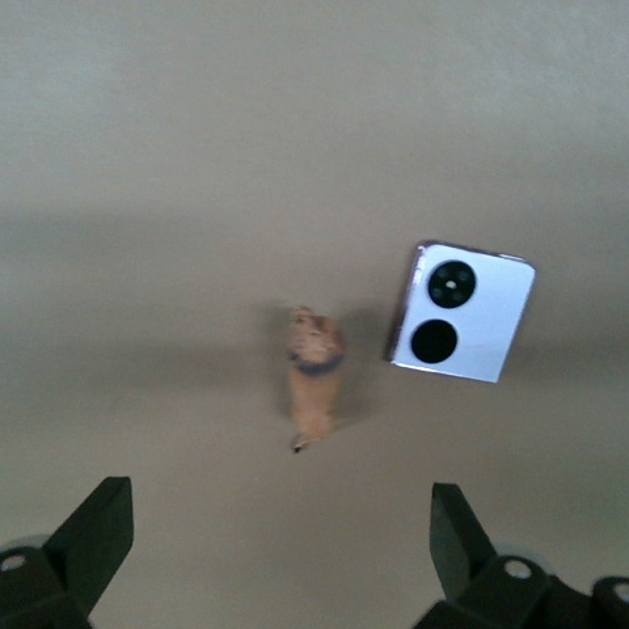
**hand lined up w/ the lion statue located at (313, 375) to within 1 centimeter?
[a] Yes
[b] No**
[b]

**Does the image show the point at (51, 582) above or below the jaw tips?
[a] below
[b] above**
[a]

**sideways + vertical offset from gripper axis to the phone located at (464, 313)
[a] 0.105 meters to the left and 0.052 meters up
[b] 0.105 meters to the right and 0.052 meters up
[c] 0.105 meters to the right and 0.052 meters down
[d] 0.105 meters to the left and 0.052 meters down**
[b]

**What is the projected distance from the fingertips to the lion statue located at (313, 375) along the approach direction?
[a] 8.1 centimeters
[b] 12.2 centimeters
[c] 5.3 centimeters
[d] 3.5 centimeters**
[b]

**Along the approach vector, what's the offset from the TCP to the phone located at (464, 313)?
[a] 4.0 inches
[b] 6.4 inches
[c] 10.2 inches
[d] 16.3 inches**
[b]

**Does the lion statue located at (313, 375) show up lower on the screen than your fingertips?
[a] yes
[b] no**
[b]

